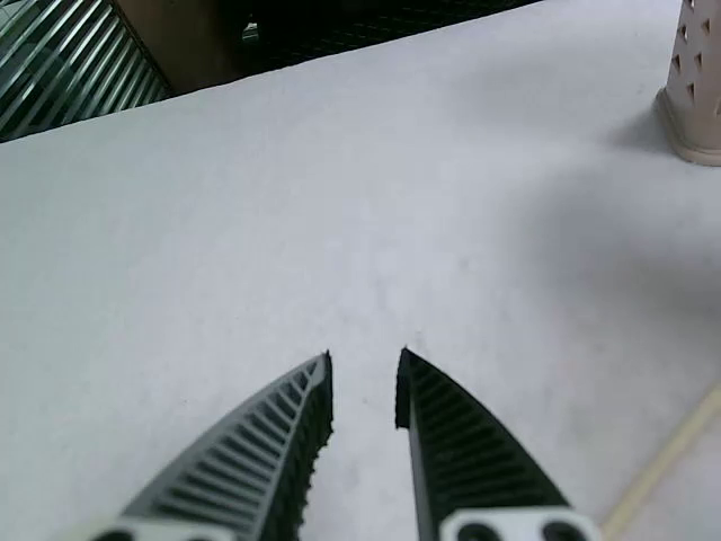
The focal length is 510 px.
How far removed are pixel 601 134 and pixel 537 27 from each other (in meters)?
0.14

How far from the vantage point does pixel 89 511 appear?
0.745 feet

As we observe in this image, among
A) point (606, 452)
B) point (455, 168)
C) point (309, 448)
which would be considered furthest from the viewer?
point (455, 168)

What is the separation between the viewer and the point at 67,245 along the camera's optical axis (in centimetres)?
36.1

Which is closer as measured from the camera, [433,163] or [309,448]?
[309,448]

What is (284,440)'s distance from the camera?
0.323 ft

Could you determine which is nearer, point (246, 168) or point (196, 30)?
point (246, 168)

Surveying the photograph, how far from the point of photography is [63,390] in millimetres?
276

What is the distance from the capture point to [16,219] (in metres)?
0.40

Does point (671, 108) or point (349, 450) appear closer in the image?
point (349, 450)

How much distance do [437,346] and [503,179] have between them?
0.11 meters

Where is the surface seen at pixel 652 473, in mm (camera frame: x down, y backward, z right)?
(72, -180, 103)

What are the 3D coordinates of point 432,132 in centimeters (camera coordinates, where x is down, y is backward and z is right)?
(-9.2, -33.6, 4.6)

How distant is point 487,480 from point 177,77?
1.15 metres

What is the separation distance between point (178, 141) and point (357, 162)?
167 mm

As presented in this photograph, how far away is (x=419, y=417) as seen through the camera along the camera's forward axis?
10.8cm

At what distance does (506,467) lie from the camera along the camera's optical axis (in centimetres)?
9.2

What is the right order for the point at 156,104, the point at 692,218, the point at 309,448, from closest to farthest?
the point at 309,448, the point at 692,218, the point at 156,104

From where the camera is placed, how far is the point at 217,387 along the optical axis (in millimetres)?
252

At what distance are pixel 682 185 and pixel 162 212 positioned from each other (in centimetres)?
31.7

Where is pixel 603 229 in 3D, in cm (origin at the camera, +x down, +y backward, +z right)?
(-2.1, -25.3, 11.9)

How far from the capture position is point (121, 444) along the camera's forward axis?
0.24 metres

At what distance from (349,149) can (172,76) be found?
872 mm
